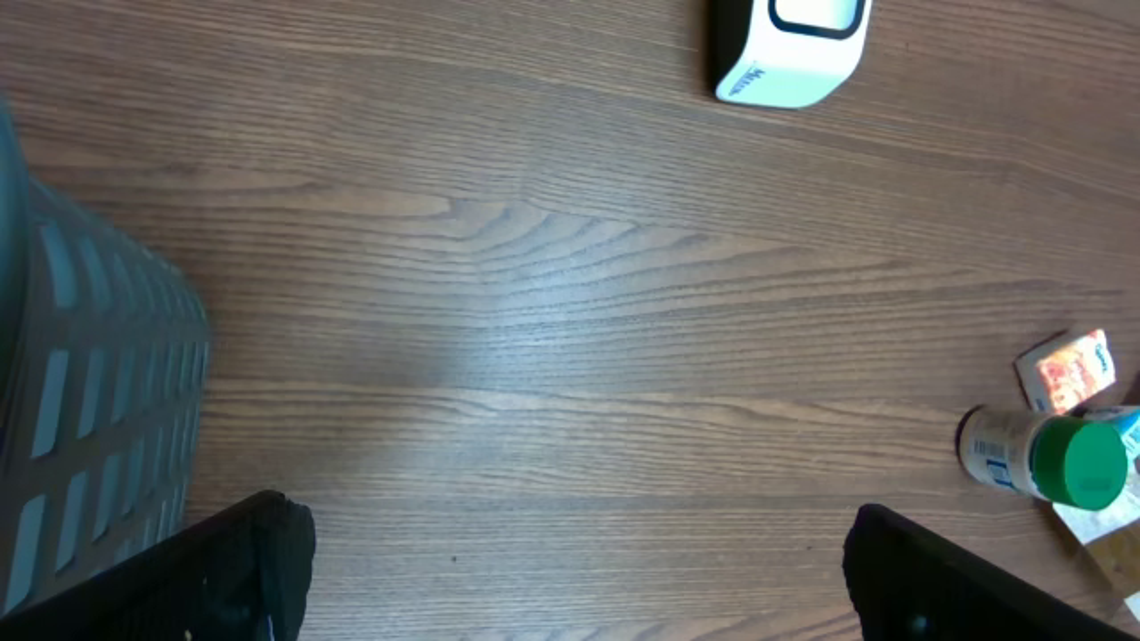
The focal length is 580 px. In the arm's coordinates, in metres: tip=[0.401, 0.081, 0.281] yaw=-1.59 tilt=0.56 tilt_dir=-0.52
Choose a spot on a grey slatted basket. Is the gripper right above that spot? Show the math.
Grey slatted basket: pixel (104, 339)
Where the gripper would land: (440, 385)
Gap right in the image ≈ -0.113 m
Gap up in the image ≈ 0.029 m
Image right, in the arm's axes = (cos(yaw), sin(yaw)) = (cos(-1.59), sin(-1.59)) = (-0.019, -1.000)
Image up, in the arm's axes = (-sin(yaw), cos(yaw)) = (1.000, -0.019)
Move = gap right * image right + gap up * image up = -0.113 * (-0.019, -1.000) + 0.029 * (1.000, -0.019) = (0.031, 0.112) m
Target = tip + move = (0.401, 0.081) + (0.031, 0.112) = (0.432, 0.193) m
Length of the move = sqrt(0.031^2 + 0.112^2) = 0.116 m
Lined up (within 0.02 m)? 0.116 >= 0.02, so no
